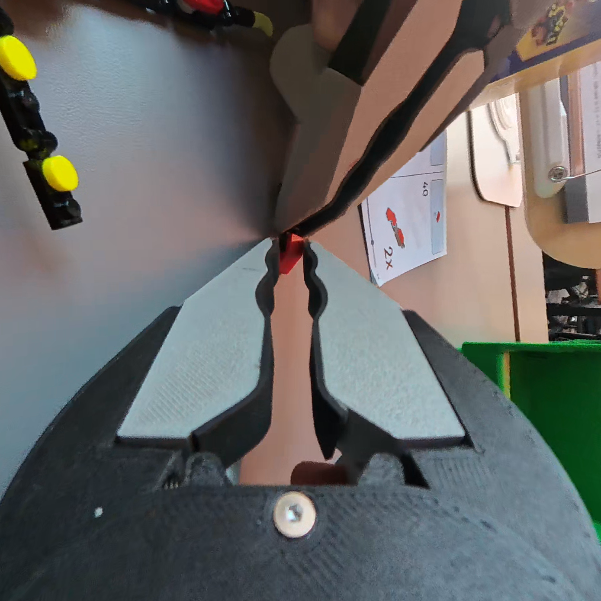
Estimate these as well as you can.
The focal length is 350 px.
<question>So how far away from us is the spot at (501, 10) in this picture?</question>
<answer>~11.5 centimetres</answer>
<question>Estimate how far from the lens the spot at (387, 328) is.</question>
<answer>~9.1 centimetres</answer>
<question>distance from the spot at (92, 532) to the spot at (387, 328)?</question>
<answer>~7.0 centimetres</answer>
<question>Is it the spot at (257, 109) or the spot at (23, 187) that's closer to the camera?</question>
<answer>The spot at (23, 187)</answer>
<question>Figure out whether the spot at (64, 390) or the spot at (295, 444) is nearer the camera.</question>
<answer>The spot at (64, 390)</answer>
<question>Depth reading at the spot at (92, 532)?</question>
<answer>~5.0 centimetres</answer>
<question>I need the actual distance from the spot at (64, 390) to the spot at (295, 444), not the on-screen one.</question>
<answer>~10.0 centimetres</answer>
